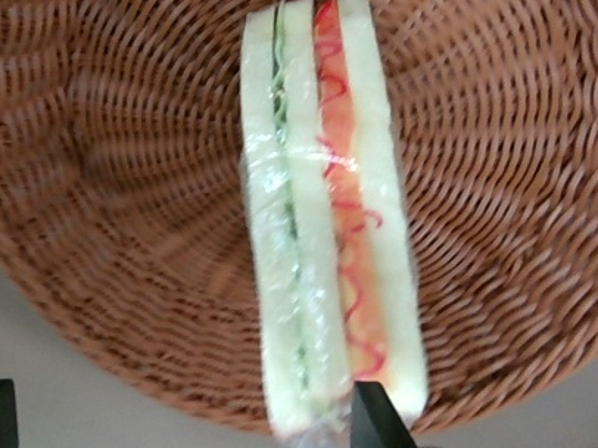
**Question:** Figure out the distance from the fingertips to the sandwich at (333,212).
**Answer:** 71 millimetres.

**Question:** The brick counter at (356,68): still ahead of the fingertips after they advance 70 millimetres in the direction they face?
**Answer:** I don't see a brick counter.

